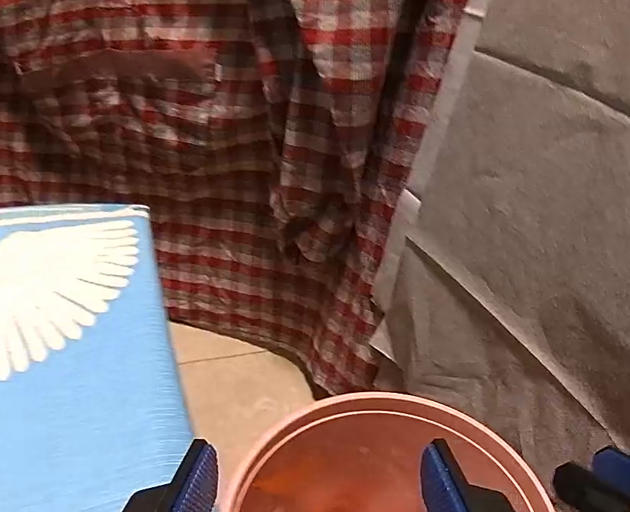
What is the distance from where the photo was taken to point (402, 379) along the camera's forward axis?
46.3cm

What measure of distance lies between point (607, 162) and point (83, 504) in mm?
365

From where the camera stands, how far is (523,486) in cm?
30.5

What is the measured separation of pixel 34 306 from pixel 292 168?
0.298 metres

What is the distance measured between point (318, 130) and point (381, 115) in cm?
7.3

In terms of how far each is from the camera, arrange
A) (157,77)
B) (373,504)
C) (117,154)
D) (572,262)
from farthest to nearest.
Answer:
(117,154), (157,77), (373,504), (572,262)

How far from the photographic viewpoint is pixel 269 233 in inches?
24.93

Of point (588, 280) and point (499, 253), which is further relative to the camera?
point (499, 253)

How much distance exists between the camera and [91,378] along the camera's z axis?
25.0 cm

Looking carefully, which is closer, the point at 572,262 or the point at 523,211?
the point at 572,262

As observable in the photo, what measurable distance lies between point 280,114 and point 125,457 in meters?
0.378

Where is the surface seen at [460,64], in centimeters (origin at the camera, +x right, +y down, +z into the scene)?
(12.6, -17.3, 37.3)

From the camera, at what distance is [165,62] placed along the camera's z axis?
500mm

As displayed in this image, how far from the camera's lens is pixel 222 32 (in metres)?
0.490

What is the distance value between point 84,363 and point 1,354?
0.210ft

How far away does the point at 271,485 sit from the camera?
31.7cm

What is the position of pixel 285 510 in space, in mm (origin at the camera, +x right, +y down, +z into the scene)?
(-27, 220, 361)

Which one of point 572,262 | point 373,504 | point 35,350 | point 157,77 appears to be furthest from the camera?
point 157,77

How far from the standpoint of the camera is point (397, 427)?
0.355 metres

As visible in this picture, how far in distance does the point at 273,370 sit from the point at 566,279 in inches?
19.96

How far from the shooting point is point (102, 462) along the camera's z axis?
205 mm

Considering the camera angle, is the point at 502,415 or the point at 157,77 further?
the point at 157,77

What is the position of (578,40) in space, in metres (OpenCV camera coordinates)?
(0.182, -0.161, 0.266)
